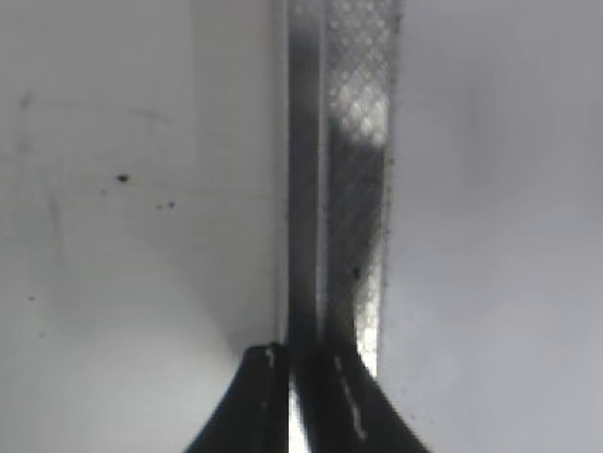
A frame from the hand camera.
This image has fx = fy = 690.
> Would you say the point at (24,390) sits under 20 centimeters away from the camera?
Yep
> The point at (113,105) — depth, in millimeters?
99 millimeters
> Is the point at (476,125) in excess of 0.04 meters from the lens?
Yep
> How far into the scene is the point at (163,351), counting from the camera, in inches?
4.6 inches
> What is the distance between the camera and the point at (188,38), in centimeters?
9.3 centimeters
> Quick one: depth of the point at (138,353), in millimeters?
116 millimeters
